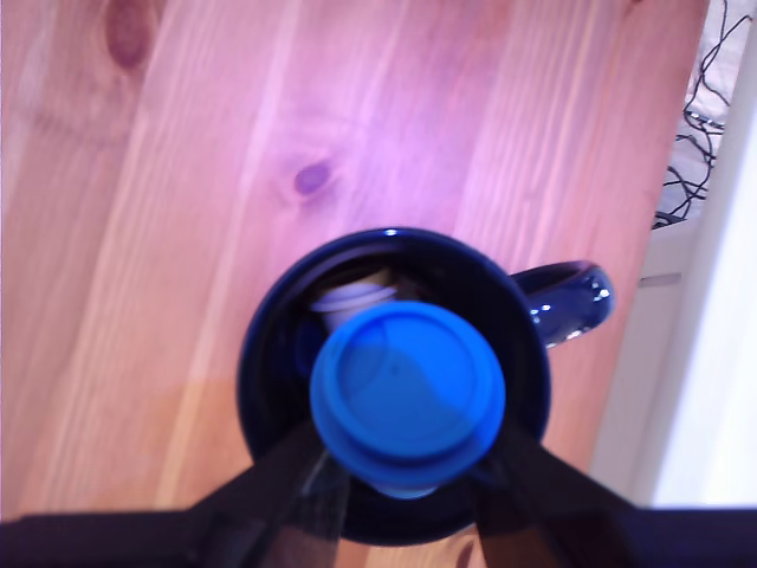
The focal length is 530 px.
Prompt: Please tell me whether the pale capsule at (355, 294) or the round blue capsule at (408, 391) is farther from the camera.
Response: pale capsule

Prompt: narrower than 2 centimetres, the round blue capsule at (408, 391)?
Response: no

